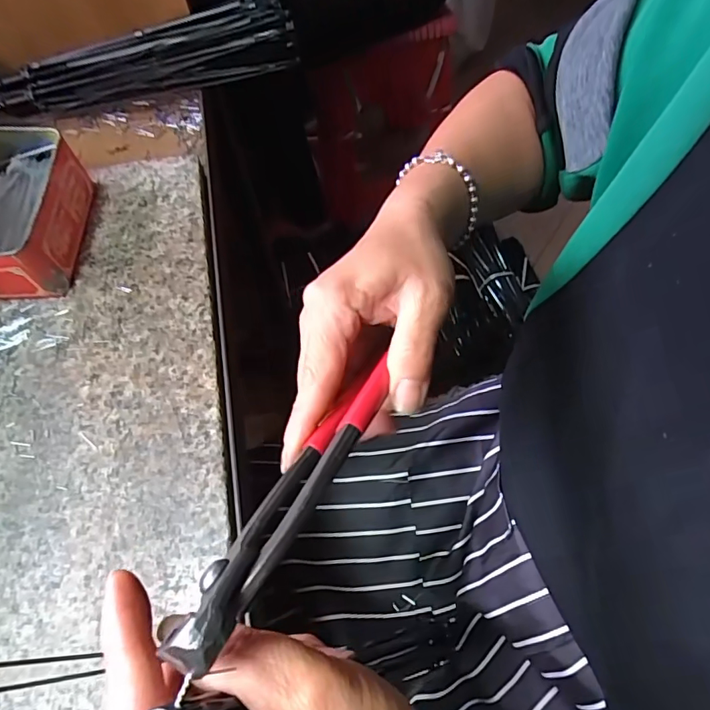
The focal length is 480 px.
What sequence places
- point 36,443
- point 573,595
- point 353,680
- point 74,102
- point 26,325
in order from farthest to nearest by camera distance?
1. point 74,102
2. point 26,325
3. point 36,443
4. point 573,595
5. point 353,680

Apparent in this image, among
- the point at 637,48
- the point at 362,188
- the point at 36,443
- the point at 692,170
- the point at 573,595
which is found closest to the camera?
the point at 692,170

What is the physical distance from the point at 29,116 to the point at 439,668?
0.615 m

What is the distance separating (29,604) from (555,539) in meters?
0.310

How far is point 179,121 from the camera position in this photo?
1.603 ft

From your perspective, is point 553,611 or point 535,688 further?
point 535,688

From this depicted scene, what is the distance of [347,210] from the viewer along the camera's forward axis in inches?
60.73

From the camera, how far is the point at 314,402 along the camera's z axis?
0.210 m

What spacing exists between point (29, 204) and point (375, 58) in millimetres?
875

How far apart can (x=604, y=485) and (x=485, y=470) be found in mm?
173

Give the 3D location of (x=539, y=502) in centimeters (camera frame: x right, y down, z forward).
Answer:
(12.4, 9.9, 30.7)

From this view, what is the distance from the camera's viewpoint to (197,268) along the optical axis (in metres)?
0.376

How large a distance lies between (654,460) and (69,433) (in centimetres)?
33.9

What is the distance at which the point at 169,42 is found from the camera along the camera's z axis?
464 millimetres

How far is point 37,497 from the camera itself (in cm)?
30.0

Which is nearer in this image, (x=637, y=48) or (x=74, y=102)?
(x=637, y=48)

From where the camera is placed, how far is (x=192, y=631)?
0.125 metres

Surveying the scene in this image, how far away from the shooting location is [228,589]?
13.7 cm

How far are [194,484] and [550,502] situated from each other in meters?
0.225

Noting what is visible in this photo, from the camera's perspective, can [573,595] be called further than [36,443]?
No

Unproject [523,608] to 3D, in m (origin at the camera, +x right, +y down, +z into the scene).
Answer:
(0.118, 0.176, 0.315)

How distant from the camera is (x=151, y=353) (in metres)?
0.344

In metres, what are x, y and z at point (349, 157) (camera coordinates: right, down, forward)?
(-0.005, -0.557, 1.427)
